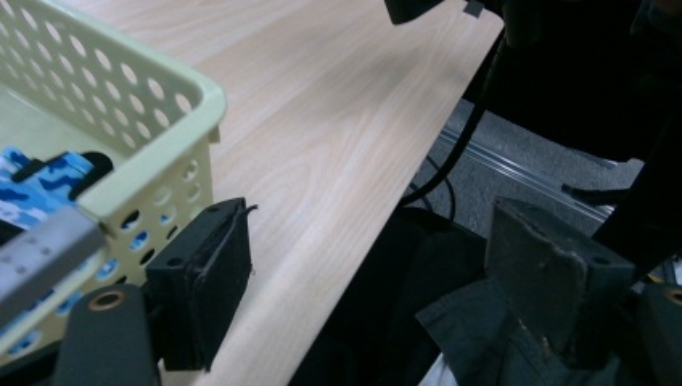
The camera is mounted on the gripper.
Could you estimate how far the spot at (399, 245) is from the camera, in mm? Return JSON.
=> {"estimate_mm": 331}
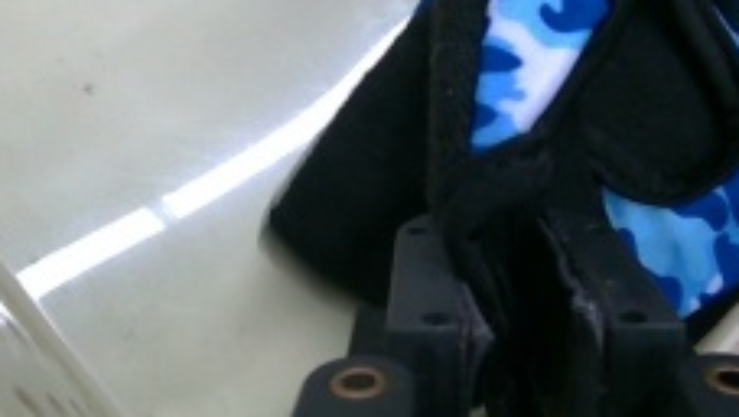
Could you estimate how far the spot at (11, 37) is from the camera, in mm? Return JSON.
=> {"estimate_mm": 162}
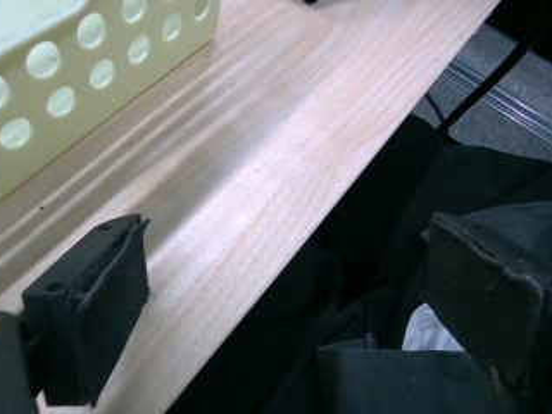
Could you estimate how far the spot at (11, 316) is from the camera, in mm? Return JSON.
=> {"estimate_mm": 58}
